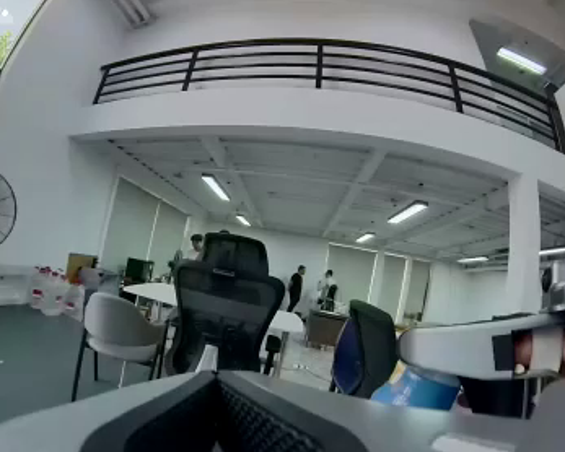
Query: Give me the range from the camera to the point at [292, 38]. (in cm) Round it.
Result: 266 centimetres
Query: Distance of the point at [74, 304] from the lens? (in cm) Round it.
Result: 220 centimetres
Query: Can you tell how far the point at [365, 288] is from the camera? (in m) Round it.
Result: 5.92 metres
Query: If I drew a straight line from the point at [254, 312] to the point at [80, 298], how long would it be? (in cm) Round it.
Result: 272 centimetres
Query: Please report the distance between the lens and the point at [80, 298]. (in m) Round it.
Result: 2.29 metres
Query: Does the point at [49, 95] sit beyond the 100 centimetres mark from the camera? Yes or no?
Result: yes
